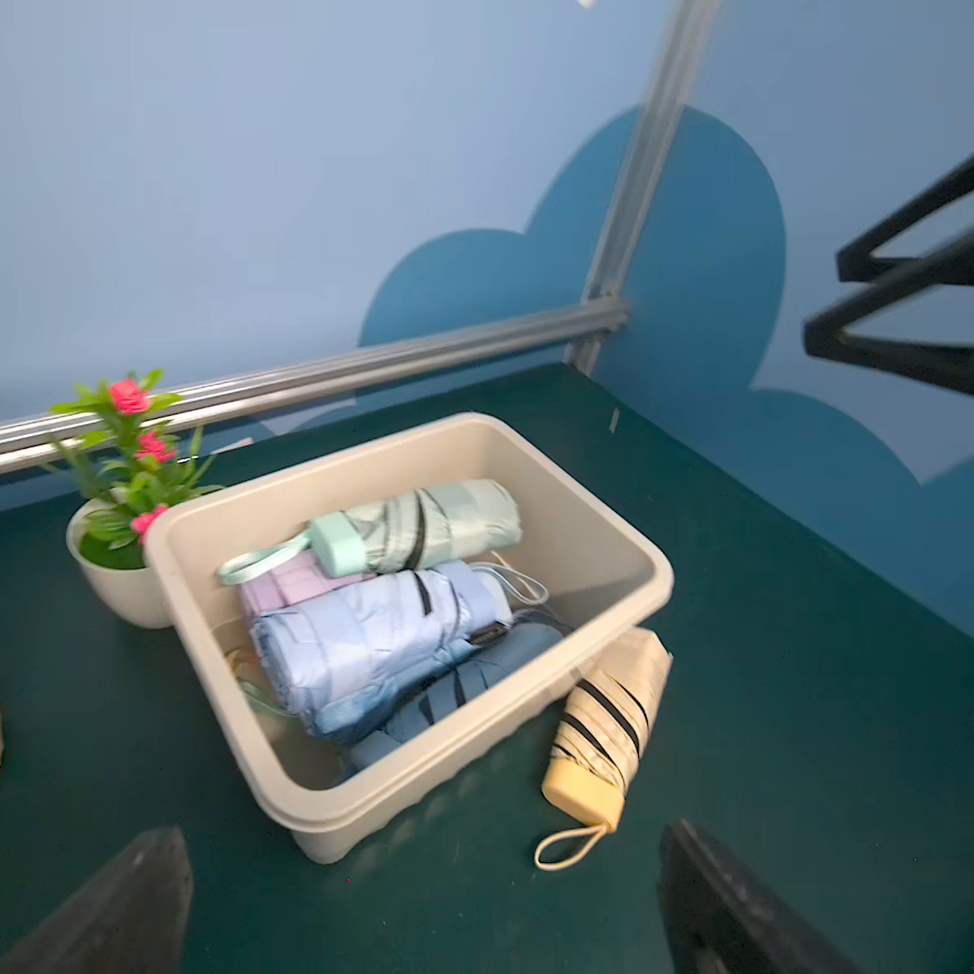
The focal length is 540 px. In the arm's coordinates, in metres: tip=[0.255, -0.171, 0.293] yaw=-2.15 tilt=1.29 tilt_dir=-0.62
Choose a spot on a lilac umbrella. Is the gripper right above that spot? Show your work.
Lilac umbrella: at (292, 583)
Going straight down, the gripper lands: below the image
Error right in the image ≈ -0.059 m
Error up in the image ≈ 0.197 m
Image right, in the arm's axes = (cos(yaw), sin(yaw)) = (cos(-2.15), sin(-2.15)) = (-0.547, -0.837)
Image up, in the arm's axes = (-sin(yaw), cos(yaw)) = (0.837, -0.547)
Move = error right × image right + error up × image up = -0.059 × (-0.547, -0.837) + 0.197 × (0.837, -0.547) = (0.197, -0.058) m
Goal = tip + move = (0.255, -0.171) + (0.197, -0.058) = (0.452, -0.229) m
Distance to move = √(0.197² + (-0.058)²) = 0.205 m
Lined up (within 0.02 m)? 0.205 ≥ 0.02, so no
